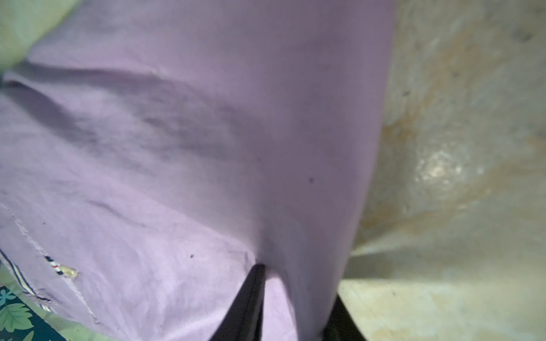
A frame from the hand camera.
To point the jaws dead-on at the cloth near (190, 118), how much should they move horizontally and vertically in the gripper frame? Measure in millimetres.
Move 32 mm left and 72 mm up.

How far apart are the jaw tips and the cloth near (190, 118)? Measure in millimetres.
Distance is 79 mm.

